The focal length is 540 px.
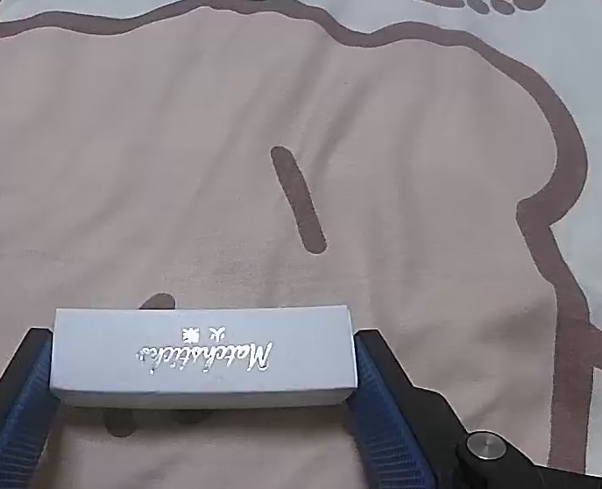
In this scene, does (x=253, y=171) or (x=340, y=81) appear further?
(x=340, y=81)

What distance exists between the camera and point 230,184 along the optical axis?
156 millimetres

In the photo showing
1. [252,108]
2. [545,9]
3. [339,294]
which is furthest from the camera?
[545,9]

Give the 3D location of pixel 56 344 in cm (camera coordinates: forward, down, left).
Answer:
(10.4, 2.2, 5.0)

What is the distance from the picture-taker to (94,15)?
20.3 cm

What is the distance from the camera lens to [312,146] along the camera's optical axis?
0.543 feet

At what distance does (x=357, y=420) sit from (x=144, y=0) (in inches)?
7.44

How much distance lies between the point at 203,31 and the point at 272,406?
147mm

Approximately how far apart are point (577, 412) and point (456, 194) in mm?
74

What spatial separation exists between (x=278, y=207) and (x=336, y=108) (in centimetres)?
4.5

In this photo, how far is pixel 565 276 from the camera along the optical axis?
0.480ft

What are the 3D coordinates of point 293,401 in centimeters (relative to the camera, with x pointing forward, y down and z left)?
(11.2, 3.3, 0.1)

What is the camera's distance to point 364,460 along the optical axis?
0.116 meters

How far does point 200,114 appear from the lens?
0.562 feet

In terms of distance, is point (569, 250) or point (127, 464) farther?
point (569, 250)

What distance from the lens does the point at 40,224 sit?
5.68 inches

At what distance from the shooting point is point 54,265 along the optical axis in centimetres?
13.7

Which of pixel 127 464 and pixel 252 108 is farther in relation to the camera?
pixel 252 108

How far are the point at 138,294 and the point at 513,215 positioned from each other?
112 mm

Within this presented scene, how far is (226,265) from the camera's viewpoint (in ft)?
0.464

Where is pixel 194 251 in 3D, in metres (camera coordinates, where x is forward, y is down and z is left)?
(0.143, 0.002, 0.028)

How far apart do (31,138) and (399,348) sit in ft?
0.437

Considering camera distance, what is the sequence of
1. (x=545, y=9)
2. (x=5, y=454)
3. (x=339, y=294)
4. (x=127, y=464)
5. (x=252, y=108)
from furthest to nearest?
1. (x=545, y=9)
2. (x=252, y=108)
3. (x=339, y=294)
4. (x=127, y=464)
5. (x=5, y=454)
